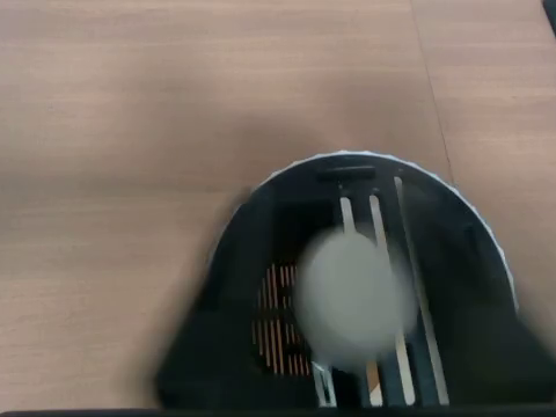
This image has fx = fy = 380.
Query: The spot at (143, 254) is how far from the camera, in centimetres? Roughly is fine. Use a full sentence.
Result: Seen from the camera, the spot at (143, 254) lies at a depth of 38 cm.
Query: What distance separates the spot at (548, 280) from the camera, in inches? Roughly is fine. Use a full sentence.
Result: The camera sees the spot at (548, 280) at a depth of 15 in.
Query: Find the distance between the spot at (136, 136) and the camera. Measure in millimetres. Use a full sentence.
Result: From the lens, the spot at (136, 136) is about 432 mm away.
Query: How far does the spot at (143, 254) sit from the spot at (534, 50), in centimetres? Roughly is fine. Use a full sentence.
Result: The actual distance between the spot at (534, 50) and the spot at (143, 254) is close to 57 cm.
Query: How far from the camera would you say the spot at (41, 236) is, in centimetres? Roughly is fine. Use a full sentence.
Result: The spot at (41, 236) appears at a camera distance of 38 cm.
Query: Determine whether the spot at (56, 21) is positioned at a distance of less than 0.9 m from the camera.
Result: yes
